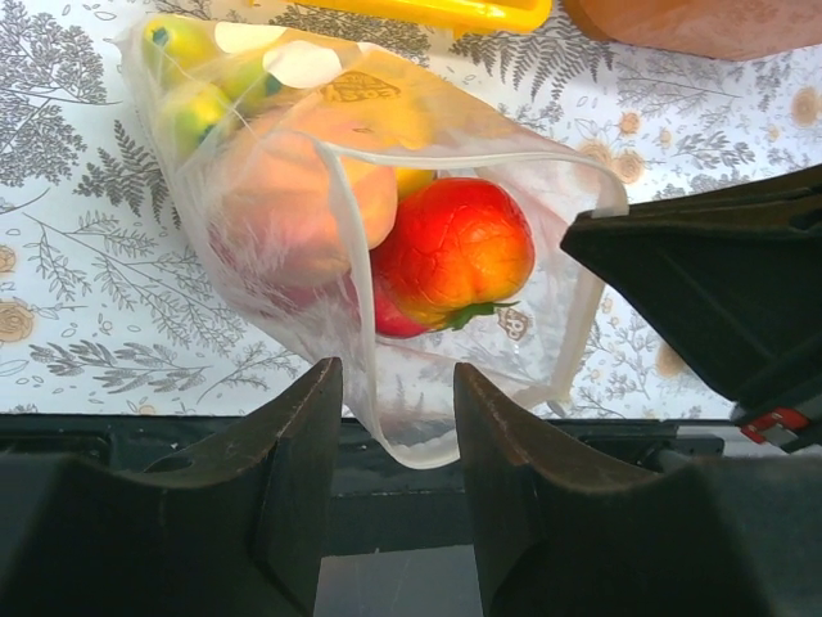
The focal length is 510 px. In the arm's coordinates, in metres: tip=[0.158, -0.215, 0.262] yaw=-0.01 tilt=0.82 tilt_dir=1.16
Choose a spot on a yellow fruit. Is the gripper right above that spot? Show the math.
Yellow fruit: pixel (177, 44)
Where the gripper would land: (273, 293)
Offset right in the image ≈ -0.057 m
Offset up in the image ≈ 0.119 m
Image right, in the arm's axes = (cos(yaw), sin(yaw)) = (cos(-0.01), sin(-0.01)) = (1.000, -0.010)
Image up, in the arm's axes = (-sin(yaw), cos(yaw)) = (0.010, 1.000)
Move = offset right × image right + offset up × image up = -0.057 × (1.000, -0.010) + 0.119 × (0.010, 1.000) = (-0.056, 0.120) m
Goal = tip + move = (0.158, -0.215) + (-0.056, 0.120) = (0.102, -0.095) m
Distance to move = √((-0.056)² + 0.120²) = 0.132 m
Lined up (within 0.02 m)? 0.132 ≥ 0.02, so no
